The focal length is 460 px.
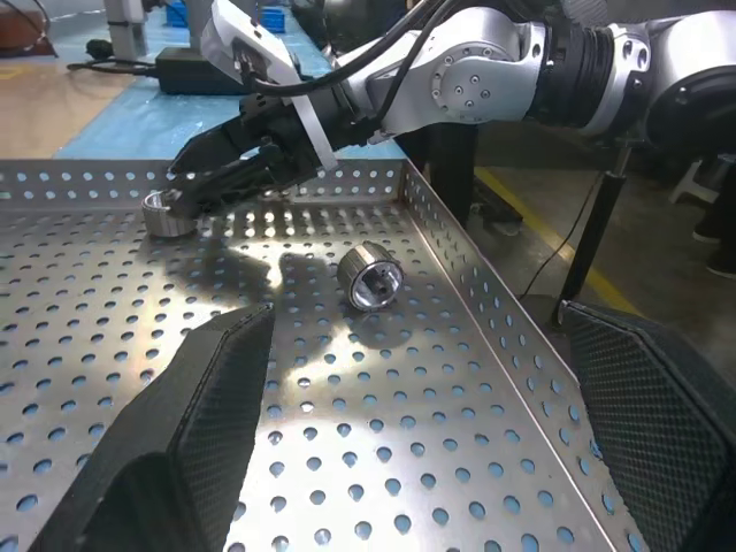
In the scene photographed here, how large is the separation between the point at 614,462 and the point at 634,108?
0.262m

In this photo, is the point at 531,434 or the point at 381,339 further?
the point at 381,339

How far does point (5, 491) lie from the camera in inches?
6.48

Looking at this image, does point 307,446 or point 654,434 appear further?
point 307,446

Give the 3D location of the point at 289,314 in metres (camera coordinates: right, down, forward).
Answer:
(-0.044, 0.020, 0.258)

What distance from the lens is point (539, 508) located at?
16.9cm

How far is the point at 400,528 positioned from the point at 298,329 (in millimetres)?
117

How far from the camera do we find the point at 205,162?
1.009 ft

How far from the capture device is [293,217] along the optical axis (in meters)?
0.354

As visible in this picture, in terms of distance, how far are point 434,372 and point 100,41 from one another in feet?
2.885

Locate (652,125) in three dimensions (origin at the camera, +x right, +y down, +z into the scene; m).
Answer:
(0.176, -0.095, 0.271)

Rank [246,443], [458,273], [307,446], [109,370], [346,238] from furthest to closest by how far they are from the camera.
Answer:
[346,238], [458,273], [109,370], [307,446], [246,443]

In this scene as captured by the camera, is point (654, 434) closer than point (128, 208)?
Yes

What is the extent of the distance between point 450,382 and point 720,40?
9.46 inches

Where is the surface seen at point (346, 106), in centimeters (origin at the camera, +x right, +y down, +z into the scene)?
(-1.2, -10.9, 28.2)

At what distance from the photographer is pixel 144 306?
25.6cm

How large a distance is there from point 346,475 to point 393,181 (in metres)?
0.265

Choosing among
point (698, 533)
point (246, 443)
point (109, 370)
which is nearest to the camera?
point (698, 533)

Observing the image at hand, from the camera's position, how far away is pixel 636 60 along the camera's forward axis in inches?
10.27

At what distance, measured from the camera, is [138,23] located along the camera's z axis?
0.762m

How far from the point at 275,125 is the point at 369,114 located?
0.061 meters

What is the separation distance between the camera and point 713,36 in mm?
246

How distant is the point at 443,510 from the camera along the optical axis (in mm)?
168
